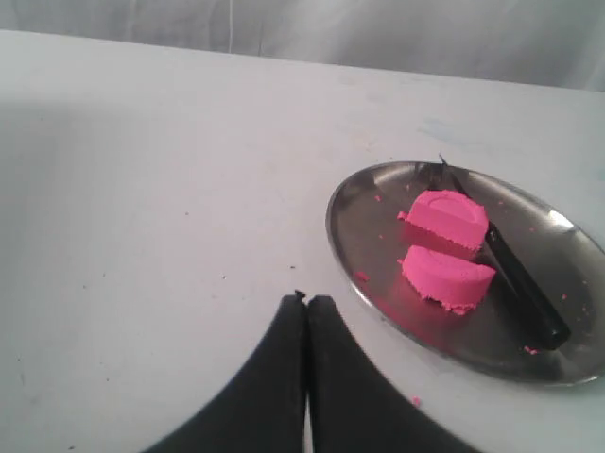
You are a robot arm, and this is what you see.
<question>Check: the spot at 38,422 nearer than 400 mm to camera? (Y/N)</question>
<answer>Y</answer>
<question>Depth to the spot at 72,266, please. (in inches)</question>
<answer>12.8 in</answer>
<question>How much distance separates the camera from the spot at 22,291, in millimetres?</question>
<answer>303 mm</answer>
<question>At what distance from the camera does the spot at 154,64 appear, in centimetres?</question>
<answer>63.7 cm</answer>
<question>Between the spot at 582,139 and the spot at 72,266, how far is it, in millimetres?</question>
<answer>685 mm</answer>
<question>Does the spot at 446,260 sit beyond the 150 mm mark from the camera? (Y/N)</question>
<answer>Y</answer>
